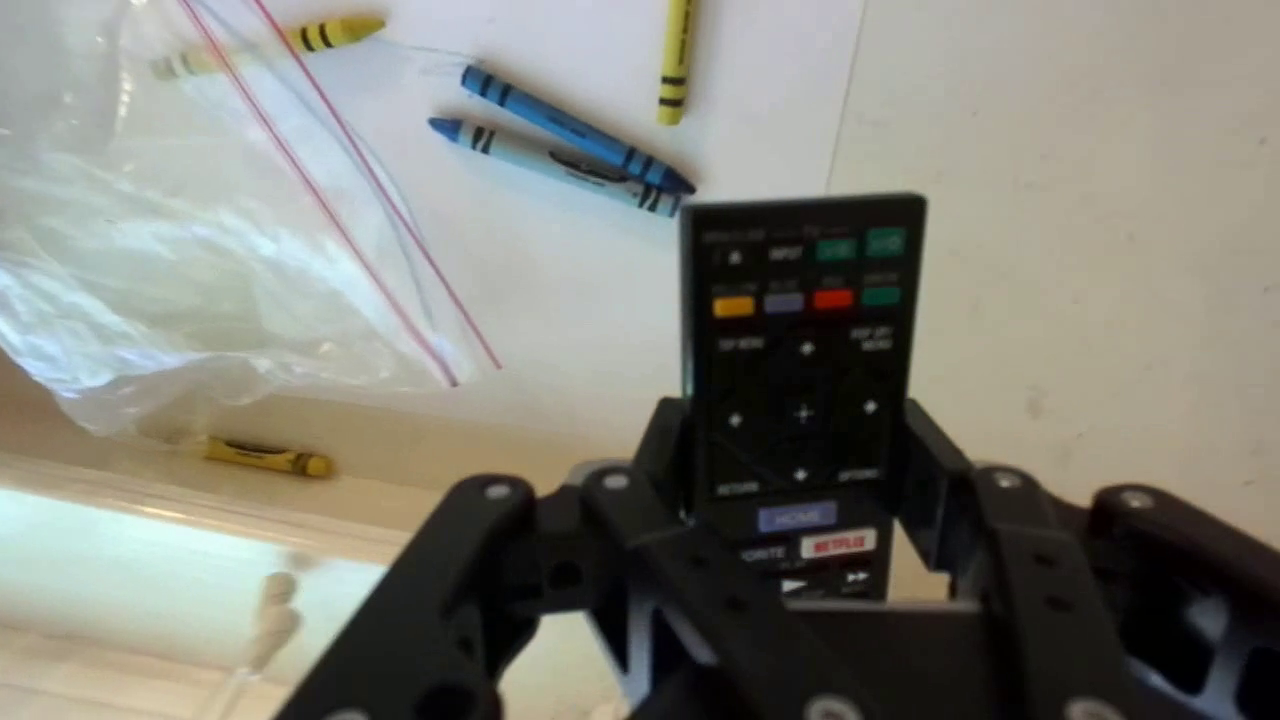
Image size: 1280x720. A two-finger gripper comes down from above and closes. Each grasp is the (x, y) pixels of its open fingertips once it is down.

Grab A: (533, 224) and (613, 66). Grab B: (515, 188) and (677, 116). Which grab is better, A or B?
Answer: A

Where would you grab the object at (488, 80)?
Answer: [[548, 205], [594, 86]]

